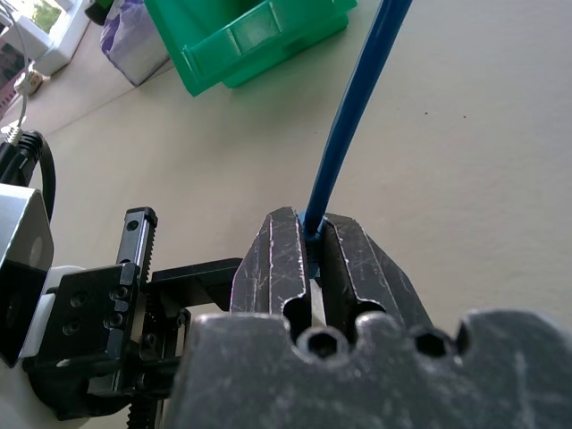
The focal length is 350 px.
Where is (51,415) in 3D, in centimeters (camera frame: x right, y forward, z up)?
(-7.7, 11.6, -6.7)

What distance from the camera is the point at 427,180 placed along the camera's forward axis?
0.506 feet

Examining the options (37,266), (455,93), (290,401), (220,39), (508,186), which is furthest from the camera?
(220,39)

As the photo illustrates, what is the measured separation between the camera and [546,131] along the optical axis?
13.5cm

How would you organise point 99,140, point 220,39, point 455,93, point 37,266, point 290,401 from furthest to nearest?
point 99,140 > point 220,39 > point 455,93 > point 37,266 > point 290,401

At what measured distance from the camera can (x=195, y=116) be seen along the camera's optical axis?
0.289 metres

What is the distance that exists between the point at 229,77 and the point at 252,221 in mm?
125

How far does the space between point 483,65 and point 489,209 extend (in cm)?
7.5

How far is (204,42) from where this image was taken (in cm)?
23.0

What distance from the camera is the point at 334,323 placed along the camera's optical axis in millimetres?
75

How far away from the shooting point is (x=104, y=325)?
11.5 cm

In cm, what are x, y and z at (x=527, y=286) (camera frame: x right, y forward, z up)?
(8.1, 11.5, -2.4)

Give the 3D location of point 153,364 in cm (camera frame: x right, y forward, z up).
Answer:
(-4.6, 12.4, -5.3)

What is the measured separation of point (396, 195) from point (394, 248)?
26mm

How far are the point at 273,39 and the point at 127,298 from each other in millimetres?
181

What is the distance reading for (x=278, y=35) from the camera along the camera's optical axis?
0.224 meters

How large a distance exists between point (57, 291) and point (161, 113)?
0.775 feet

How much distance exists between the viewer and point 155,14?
23.0 centimetres

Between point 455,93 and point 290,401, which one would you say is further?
point 455,93

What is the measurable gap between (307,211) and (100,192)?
0.917 ft

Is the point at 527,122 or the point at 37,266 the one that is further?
the point at 527,122

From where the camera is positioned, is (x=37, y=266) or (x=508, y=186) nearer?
(x=37, y=266)

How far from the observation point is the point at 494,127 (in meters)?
0.148
